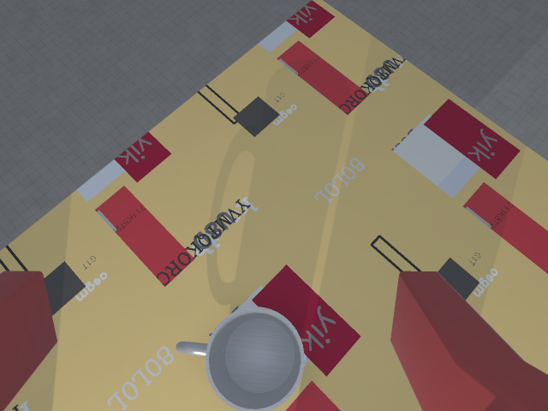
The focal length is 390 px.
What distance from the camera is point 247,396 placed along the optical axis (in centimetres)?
37.2

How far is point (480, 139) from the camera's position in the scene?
51.9 cm

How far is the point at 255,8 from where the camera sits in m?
1.463

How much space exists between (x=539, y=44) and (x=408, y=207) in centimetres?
134.6

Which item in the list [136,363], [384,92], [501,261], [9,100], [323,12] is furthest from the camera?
[9,100]

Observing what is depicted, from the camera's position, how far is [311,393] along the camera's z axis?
41.5 cm

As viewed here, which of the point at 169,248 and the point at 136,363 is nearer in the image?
the point at 136,363

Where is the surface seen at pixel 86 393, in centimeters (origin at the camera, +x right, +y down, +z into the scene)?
(-20.1, 20.2, 41.6)

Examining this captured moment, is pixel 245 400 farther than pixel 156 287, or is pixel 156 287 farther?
pixel 156 287

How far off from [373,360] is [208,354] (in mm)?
200

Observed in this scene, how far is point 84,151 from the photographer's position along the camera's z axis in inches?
49.62

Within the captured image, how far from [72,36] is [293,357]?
1480 mm

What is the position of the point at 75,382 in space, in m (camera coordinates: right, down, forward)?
(-0.215, 0.192, 0.420)

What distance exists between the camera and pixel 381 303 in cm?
44.7

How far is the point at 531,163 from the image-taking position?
507 mm

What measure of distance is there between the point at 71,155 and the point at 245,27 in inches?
29.95

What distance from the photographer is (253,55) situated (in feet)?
1.860
